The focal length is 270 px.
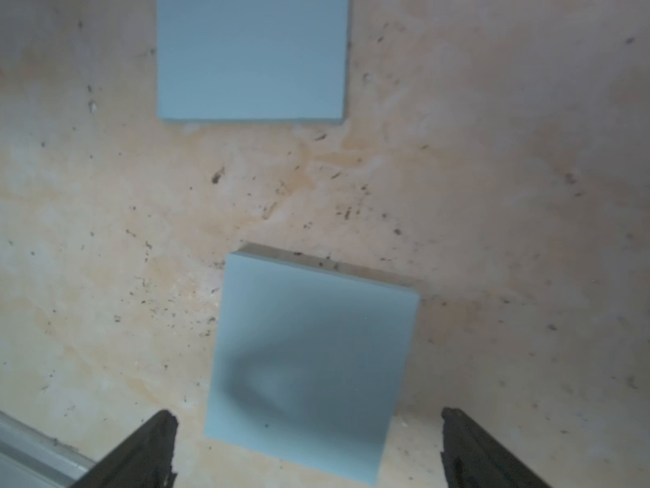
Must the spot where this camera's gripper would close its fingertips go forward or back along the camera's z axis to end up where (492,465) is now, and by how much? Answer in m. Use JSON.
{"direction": "back", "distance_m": 0.024}

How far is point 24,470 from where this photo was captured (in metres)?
0.135

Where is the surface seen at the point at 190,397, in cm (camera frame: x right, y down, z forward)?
(-6.4, 6.8, 12.3)

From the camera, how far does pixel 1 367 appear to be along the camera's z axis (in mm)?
131

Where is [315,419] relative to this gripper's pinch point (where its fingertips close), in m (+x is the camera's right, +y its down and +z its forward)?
(0.000, 0.008, 0.009)

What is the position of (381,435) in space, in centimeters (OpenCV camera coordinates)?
(2.1, 6.6, 10.0)

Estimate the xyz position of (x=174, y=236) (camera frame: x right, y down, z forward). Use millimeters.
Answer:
(-67, -3, 117)

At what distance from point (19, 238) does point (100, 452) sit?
10.8 cm

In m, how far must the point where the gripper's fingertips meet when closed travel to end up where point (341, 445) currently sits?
0.022

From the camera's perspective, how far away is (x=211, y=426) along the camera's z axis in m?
0.108

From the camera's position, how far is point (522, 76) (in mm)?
102

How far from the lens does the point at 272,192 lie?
0.367 feet

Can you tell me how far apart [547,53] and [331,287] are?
105 mm

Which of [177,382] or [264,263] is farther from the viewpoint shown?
[177,382]

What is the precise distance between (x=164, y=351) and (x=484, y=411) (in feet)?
0.462

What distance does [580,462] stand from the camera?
0.360ft

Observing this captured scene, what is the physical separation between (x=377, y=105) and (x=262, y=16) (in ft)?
0.176

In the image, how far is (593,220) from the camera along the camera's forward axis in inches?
4.06

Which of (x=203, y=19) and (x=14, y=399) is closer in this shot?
(x=203, y=19)

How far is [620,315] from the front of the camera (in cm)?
10.5

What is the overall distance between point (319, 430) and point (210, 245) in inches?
3.23

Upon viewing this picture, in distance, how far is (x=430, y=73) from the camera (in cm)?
10.4

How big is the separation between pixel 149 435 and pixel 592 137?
169 mm

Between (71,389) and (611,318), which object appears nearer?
(611,318)

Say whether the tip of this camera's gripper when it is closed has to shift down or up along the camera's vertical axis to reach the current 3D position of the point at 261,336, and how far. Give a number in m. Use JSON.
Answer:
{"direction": "up", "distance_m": 0.022}
